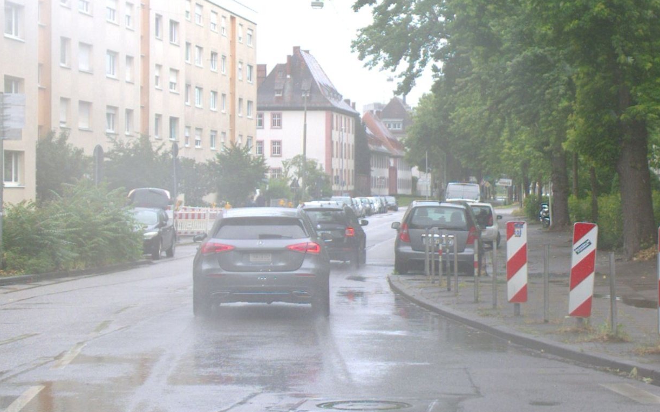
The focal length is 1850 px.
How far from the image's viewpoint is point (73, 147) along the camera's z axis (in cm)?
7605

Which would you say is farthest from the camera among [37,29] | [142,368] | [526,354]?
[37,29]

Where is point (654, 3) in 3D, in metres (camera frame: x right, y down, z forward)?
(6.91, -4.29, 39.55)

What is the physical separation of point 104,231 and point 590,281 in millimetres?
25952

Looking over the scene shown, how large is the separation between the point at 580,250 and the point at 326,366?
4.42 metres

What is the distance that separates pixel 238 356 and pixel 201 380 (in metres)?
0.55

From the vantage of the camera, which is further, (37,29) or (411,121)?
(37,29)

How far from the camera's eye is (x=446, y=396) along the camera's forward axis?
2292 centimetres

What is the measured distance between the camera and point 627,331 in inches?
777

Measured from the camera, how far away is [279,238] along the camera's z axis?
75.5ft

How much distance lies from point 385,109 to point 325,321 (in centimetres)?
273

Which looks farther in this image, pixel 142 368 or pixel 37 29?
pixel 37 29

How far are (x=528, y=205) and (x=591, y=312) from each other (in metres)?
1.32

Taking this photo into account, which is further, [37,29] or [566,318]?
[37,29]

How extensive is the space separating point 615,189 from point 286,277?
484cm

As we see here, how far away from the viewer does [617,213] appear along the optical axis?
1986cm

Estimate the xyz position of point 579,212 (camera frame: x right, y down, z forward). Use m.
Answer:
(2.68, 0.07, 19.94)

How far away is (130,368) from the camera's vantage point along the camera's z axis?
22.8 m

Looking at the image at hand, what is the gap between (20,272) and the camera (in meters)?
37.9

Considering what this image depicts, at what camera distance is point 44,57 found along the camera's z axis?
70.8 metres

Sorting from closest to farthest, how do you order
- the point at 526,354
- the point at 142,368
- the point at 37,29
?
the point at 526,354
the point at 142,368
the point at 37,29

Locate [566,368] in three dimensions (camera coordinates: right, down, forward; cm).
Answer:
(253, 173, 1988)

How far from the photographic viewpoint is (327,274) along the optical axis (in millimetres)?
23068
